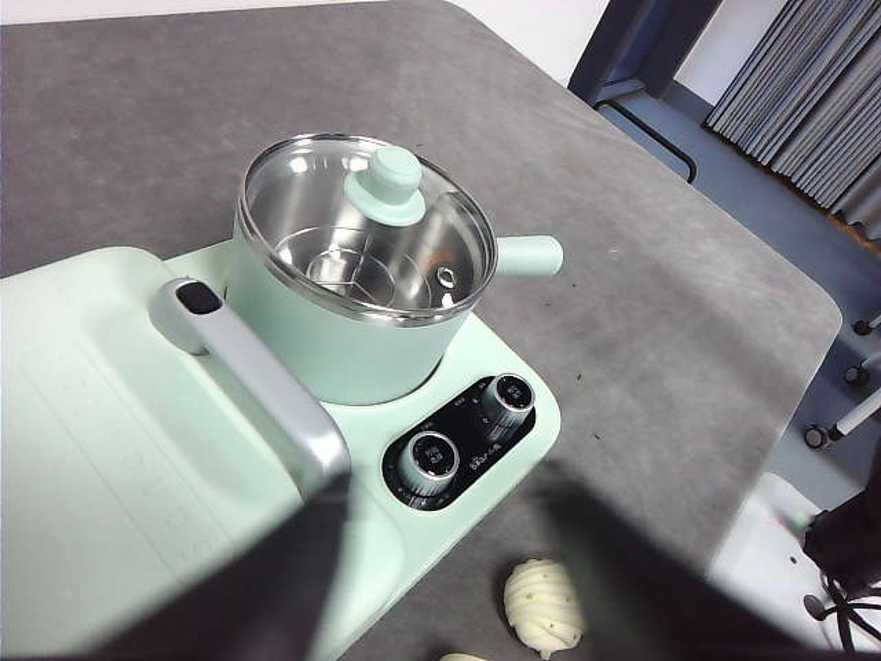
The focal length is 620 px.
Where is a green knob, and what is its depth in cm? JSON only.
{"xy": [383, 192], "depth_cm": 34.9}
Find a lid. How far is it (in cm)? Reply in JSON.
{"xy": [359, 223], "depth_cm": 37.8}
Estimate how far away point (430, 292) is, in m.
0.378
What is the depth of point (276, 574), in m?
0.082
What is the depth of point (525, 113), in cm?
88.6
